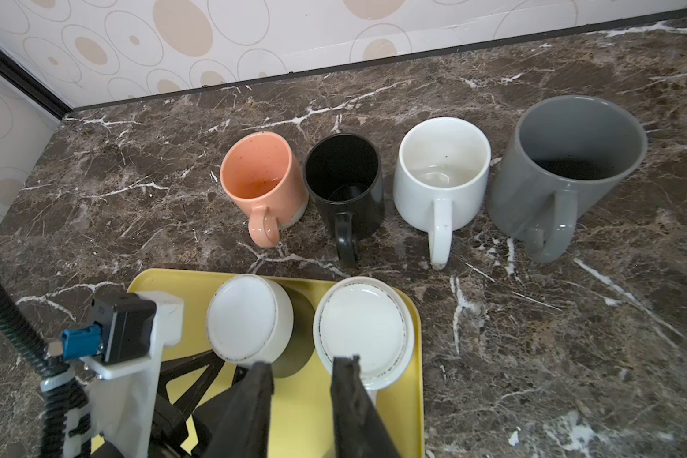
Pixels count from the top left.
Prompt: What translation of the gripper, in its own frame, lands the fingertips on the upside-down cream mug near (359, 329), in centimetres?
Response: 5.0 right / 10.5 down / 11.0 forward

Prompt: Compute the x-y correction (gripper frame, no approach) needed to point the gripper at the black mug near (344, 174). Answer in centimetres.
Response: 5.7 right / 4.5 down

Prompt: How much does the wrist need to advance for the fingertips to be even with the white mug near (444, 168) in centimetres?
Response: 27.3

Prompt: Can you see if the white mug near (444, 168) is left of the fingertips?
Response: no

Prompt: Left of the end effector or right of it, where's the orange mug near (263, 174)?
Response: left

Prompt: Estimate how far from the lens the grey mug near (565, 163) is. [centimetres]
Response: 27.8

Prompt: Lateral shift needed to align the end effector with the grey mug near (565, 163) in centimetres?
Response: 25.3 right

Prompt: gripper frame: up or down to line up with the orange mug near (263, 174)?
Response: down

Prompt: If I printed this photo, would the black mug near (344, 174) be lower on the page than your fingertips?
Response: no

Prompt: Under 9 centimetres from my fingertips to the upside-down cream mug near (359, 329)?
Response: no

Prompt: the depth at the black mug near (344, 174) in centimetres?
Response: 36.6

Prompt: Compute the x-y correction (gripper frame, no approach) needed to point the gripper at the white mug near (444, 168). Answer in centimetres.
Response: 17.6 right / 3.5 down

